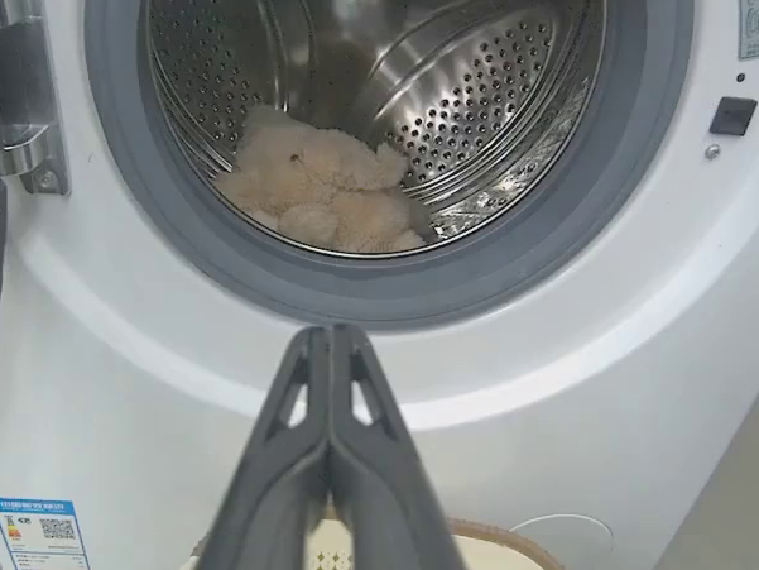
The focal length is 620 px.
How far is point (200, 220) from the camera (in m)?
0.396
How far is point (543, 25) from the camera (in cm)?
66.3
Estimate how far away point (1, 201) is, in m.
0.328
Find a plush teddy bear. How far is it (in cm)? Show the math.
Location: (313, 185)
Endpoints: (235, 158), (413, 216)
Apparent size = sqrt((413 - 235)**2 + (216 - 158)**2) = 187 px
True size ~ 18.3 cm
Depth = focal length * true size / apparent size = 620 * 18.3 / 187 = 60.7 cm
